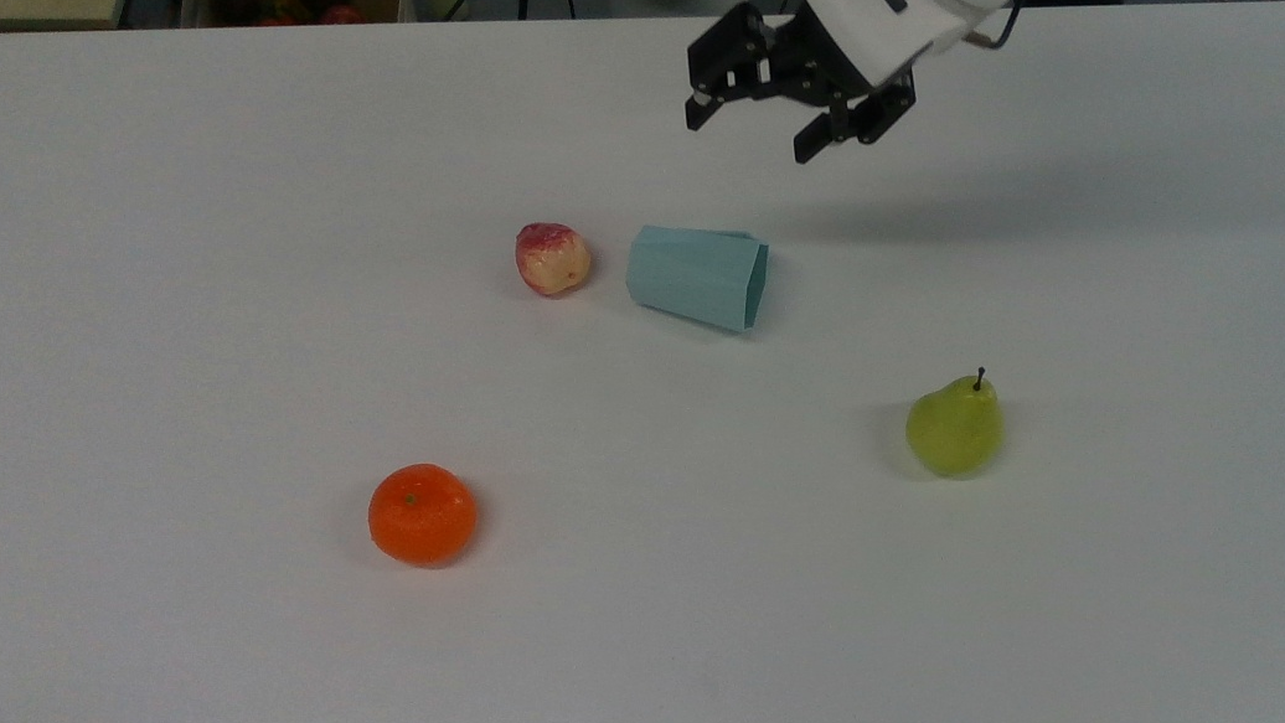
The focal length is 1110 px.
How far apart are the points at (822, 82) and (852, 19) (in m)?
0.132
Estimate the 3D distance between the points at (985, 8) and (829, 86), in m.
0.134
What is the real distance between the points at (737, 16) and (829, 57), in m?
0.064
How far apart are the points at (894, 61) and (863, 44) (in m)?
0.019
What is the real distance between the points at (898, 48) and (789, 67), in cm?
12.4
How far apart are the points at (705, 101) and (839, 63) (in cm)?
10.9
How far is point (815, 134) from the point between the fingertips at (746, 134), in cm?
5.0
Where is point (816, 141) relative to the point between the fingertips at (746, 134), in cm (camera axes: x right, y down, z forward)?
5.0, 0.5, 0.1
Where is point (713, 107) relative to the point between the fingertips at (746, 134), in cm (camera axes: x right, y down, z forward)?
-2.1, -0.5, -5.1
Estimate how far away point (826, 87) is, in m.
0.723
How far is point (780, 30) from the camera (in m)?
0.692
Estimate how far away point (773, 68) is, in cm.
70.4
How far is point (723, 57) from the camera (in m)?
0.686
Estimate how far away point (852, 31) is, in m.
0.591
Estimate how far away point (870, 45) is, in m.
0.592
